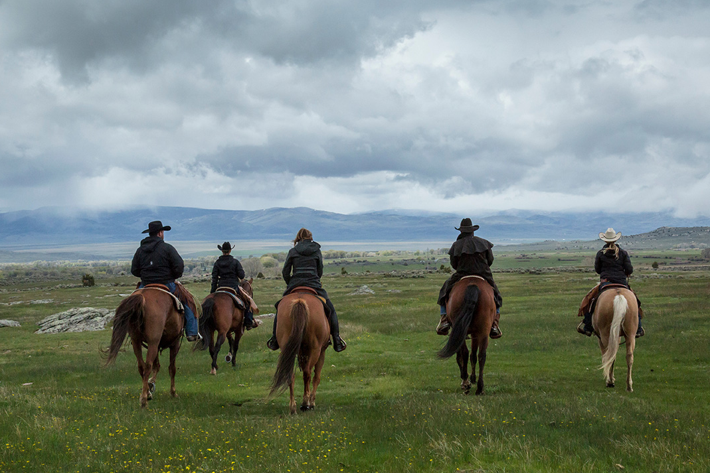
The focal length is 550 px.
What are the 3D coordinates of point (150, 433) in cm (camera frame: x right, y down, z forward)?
(-349, 336, 933)

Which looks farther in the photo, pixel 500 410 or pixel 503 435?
pixel 500 410

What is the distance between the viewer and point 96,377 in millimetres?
18480

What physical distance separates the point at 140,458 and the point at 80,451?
102 centimetres

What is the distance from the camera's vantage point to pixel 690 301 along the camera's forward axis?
107ft

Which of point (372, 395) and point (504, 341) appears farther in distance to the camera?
point (504, 341)

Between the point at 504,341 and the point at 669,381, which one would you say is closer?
the point at 669,381

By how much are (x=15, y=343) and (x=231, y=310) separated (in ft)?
58.3

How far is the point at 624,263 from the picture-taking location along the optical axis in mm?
15020

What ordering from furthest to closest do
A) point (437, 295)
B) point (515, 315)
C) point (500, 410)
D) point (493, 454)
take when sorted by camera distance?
point (437, 295) → point (515, 315) → point (500, 410) → point (493, 454)

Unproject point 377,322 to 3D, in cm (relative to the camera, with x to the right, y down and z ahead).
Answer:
(129, 491, 3127)

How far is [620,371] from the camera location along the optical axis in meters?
16.4

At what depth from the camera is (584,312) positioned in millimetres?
15970

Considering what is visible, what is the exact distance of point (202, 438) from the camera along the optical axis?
29.7 ft

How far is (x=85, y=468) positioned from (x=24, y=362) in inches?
720

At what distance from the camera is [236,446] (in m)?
8.53

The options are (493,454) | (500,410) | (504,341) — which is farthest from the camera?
(504,341)

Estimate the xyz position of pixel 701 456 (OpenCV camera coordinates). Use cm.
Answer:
(467, 298, 740)

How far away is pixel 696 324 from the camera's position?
77.4 feet

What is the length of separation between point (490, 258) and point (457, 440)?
275 inches

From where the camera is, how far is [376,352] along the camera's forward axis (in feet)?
69.9

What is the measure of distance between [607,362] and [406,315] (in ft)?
63.2

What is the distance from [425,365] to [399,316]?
14500mm
